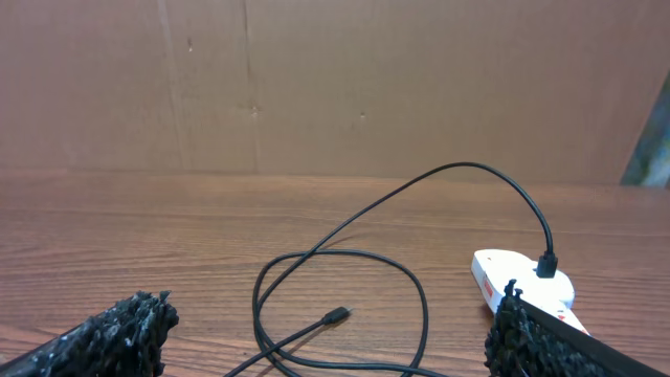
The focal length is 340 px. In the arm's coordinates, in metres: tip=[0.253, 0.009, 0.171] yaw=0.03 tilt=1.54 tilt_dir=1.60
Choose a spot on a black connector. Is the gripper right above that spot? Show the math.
Black connector: pixel (548, 262)
Spot straight below the gripper: below the image
Error right in the image ≈ 0.185 m
Error up in the image ≈ 0.162 m
Image right, in the arm's axes = (cos(yaw), sin(yaw)) = (cos(0.03), sin(0.03)) = (1.000, 0.030)
Image up, in the arm's axes = (-sin(yaw), cos(yaw)) = (-0.030, 1.000)
Move = error right × image right + error up × image up = 0.185 × (1.000, 0.030) + 0.162 × (-0.030, 1.000) = (0.180, 0.168) m
Target = tip + move = (0.253, 0.009) + (0.180, 0.168) = (0.433, 0.177) m
Length of the move = √(0.180² + 0.168²) = 0.246 m
Lined up (within 0.02 m)? 0.246 ≥ 0.02, so no
